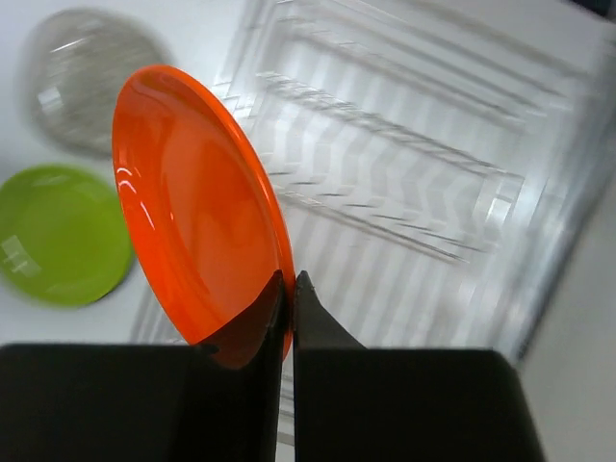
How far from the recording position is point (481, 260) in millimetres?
440

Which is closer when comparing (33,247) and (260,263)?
(260,263)

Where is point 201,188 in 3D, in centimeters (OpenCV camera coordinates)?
(-5.5, -2.5, 19.5)

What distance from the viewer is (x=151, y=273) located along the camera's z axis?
8.79 inches

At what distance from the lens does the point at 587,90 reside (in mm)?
429

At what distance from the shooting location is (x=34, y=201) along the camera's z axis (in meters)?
0.397

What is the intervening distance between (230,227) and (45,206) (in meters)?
0.323

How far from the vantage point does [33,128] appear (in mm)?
403

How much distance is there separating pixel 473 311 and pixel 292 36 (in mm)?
376

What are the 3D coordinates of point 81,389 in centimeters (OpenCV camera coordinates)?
(-1.9, 1.3, 3.1)

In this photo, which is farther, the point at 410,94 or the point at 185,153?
the point at 410,94

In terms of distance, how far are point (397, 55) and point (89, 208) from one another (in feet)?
1.237

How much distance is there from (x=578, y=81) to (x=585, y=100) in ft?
0.077

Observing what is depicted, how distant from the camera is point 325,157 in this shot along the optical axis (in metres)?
0.422

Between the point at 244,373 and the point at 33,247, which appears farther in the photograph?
the point at 33,247

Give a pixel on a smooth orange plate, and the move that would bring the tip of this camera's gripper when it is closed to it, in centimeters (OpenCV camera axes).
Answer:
(192,202), offset (-5.6, -3.5, 5.3)

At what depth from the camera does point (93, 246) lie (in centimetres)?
40.8

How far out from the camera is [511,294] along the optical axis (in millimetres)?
445
